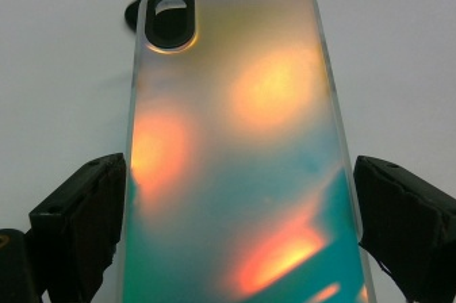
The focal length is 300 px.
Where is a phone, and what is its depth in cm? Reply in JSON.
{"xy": [244, 256], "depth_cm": 7.9}
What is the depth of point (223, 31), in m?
0.105
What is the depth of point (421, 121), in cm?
16.9
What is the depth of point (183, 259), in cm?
7.8
